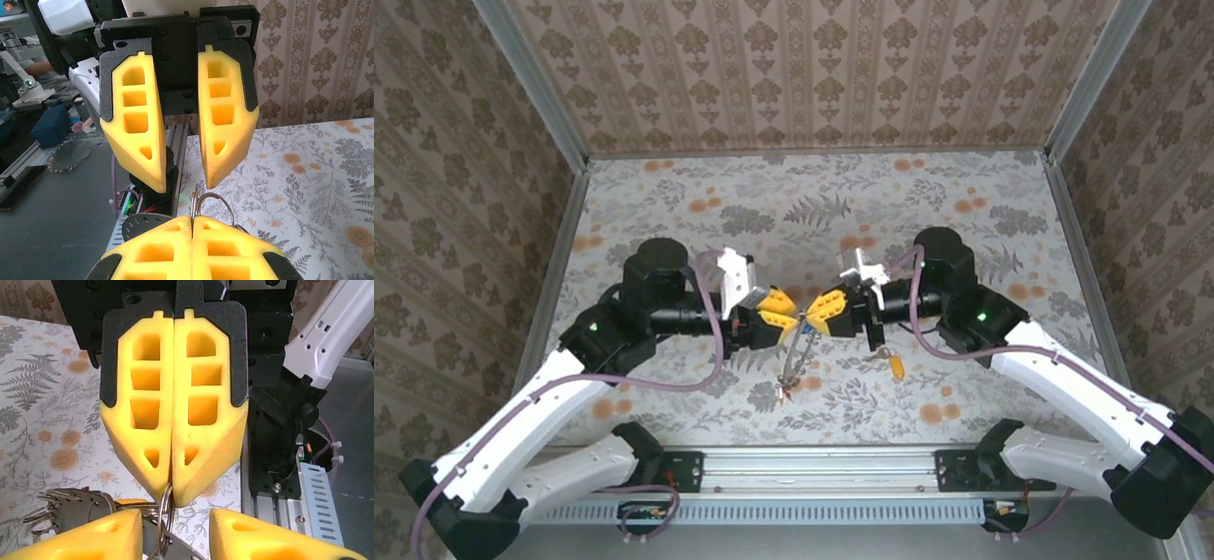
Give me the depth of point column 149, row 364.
About 11.7 cm.
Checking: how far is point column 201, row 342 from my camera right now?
Estimated at 12.3 cm.
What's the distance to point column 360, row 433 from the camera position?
Point column 360, row 433 sits about 60.3 cm away.
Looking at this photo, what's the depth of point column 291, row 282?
Roughly 14.4 cm from the viewpoint.
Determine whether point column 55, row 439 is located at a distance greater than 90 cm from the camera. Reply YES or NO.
NO
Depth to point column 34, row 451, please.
Maybe 48.8 cm.
